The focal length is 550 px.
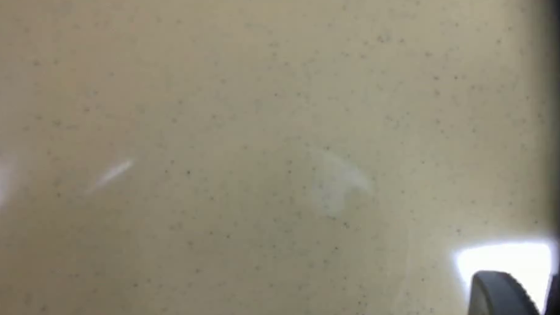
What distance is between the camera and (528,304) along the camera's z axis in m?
0.096

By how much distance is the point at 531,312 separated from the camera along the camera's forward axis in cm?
9.3

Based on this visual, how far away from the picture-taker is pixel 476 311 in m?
0.109

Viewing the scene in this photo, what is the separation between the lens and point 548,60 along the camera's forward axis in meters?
0.164
